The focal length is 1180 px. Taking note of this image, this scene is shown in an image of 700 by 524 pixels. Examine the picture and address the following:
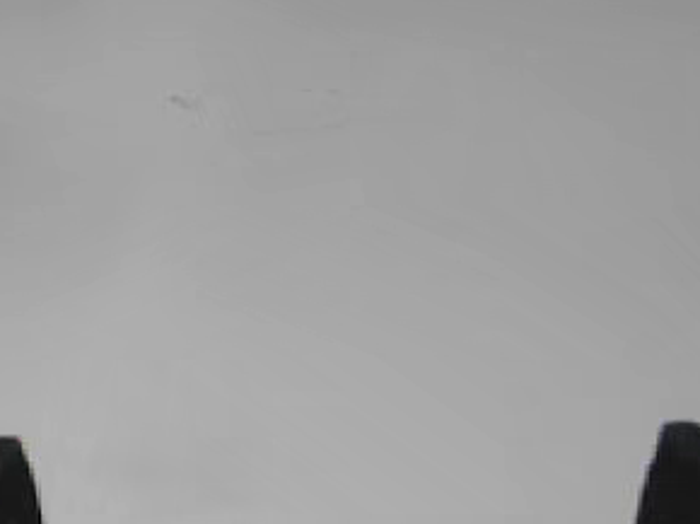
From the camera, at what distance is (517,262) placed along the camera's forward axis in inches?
15.88

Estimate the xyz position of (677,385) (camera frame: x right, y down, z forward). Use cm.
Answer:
(10.2, 3.9, 37.0)

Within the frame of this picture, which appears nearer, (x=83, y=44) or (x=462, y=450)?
(x=462, y=450)

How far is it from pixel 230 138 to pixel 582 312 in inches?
5.82

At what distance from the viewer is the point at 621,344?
0.381 m

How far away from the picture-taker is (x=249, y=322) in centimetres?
39.1

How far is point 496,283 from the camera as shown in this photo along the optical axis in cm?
39.8

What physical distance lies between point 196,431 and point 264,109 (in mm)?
142

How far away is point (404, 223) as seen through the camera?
416 millimetres

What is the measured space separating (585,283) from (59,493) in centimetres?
18.2

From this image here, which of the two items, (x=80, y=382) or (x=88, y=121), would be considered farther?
(x=88, y=121)

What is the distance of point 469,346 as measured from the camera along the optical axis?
0.382 m

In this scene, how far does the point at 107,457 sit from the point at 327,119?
158 mm

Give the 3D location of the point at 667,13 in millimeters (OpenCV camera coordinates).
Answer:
(128, -100, 481)

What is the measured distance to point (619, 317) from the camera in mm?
387

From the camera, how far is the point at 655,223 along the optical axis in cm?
41.2

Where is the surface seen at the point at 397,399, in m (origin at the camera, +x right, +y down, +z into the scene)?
(0.015, 0.043, 0.371)

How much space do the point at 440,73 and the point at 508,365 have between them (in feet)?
0.455

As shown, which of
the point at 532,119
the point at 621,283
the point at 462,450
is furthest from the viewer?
the point at 532,119

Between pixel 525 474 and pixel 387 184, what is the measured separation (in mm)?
124

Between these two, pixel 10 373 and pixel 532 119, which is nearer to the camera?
pixel 10 373

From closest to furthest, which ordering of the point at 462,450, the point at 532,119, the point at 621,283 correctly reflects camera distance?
the point at 462,450 < the point at 621,283 < the point at 532,119

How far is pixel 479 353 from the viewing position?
0.380 metres
